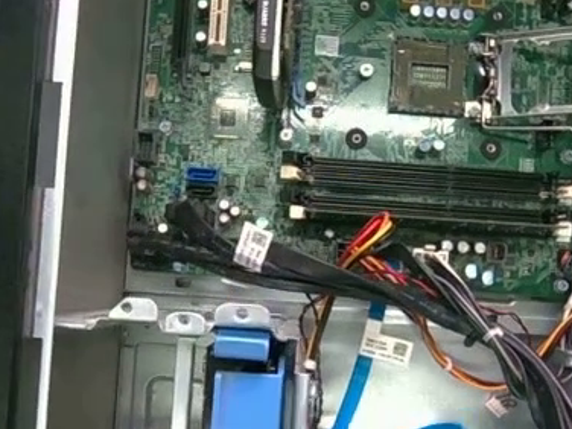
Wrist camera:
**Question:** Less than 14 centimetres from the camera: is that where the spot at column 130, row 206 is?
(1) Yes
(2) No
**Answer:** 2

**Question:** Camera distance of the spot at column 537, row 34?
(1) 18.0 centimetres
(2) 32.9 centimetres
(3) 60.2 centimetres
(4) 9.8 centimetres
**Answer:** 2

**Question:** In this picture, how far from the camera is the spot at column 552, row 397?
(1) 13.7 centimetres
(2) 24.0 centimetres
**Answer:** 2

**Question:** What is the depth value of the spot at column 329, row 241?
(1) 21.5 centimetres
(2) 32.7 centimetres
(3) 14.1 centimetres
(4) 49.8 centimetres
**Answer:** 2

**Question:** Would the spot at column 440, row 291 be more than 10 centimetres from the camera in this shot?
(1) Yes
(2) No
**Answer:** 1

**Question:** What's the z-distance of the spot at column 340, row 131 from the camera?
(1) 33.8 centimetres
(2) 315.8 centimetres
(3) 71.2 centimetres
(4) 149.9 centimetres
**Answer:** 1

